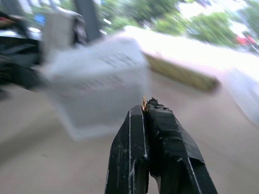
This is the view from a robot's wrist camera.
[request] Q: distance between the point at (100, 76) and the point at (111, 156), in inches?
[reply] They're about 8.1 in apart.
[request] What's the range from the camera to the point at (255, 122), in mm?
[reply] Approximately 296 mm.
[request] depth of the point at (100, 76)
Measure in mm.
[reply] Approximately 255 mm.
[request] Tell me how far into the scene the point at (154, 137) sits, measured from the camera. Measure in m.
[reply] It's about 0.067 m away.
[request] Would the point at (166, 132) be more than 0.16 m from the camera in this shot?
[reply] no
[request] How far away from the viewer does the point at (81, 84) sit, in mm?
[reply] Looks like 257 mm.
